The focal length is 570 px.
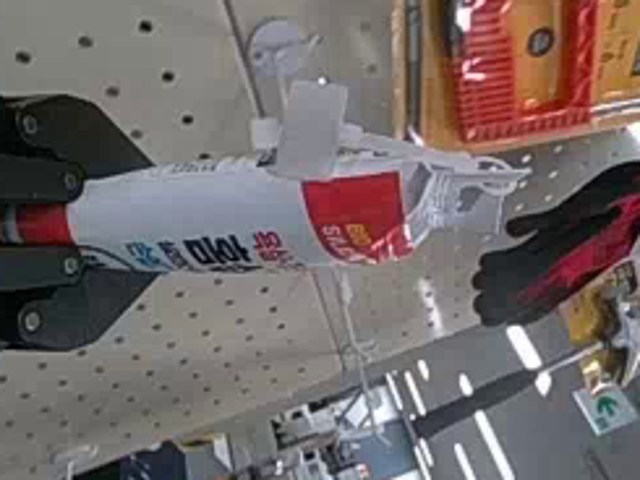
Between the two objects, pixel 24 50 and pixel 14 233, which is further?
pixel 24 50

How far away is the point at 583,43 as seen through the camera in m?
0.25

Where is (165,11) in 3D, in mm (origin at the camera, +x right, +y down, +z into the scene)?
(-74, -111, 284)

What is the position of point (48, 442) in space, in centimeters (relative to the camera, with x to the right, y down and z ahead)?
(-23.7, 17.9, 53.6)

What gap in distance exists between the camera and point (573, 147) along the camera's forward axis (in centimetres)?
43.7

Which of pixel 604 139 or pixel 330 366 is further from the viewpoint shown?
pixel 330 366

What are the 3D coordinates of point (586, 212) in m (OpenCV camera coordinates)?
(0.173, -0.018, 0.348)

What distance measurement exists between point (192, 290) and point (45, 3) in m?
0.22

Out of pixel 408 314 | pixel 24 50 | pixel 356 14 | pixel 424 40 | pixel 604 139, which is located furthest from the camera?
pixel 408 314

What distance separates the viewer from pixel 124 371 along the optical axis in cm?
49.1

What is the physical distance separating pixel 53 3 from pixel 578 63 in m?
0.24

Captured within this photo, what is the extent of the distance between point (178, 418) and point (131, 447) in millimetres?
59

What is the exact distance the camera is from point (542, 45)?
9.97 inches

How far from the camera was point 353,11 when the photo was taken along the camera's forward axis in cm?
30.5

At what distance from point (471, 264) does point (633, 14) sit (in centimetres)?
29.5

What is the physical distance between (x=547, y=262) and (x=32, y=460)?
1.593 feet

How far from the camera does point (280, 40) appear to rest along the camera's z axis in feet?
1.00

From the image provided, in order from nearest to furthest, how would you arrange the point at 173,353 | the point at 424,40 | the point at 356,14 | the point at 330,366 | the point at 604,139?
the point at 424,40, the point at 356,14, the point at 604,139, the point at 173,353, the point at 330,366

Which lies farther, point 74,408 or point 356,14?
point 74,408

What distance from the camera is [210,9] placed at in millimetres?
288

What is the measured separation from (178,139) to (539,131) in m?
0.20

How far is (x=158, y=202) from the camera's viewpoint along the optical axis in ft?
0.37

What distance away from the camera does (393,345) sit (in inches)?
23.09
